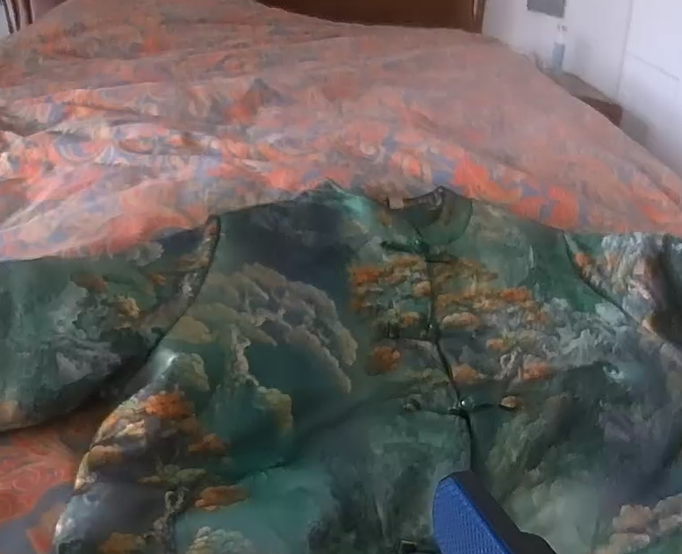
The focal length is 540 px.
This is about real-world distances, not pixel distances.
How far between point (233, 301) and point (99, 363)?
0.10 metres

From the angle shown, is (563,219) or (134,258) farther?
(563,219)

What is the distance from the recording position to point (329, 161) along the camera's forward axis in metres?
0.69

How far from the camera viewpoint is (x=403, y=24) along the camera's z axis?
1872 millimetres

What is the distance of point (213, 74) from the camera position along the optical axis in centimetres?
111.0

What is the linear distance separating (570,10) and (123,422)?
2.40 metres

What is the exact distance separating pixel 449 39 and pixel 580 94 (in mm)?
579

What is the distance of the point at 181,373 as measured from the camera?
0.31 meters

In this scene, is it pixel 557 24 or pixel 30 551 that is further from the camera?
pixel 557 24

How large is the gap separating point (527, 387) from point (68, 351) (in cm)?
32.7

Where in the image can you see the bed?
(174, 118)

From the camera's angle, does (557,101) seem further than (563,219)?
Yes

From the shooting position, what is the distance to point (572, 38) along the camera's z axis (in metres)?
2.05

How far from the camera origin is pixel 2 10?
5.469ft

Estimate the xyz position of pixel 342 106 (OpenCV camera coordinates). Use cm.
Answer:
(1.4, -31.1, 95.0)

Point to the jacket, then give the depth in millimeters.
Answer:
(297, 408), 323 millimeters

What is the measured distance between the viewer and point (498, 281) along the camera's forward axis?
472 millimetres

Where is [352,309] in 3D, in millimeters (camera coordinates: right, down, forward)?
(9, 24, 397)

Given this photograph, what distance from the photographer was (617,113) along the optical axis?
185.7 cm
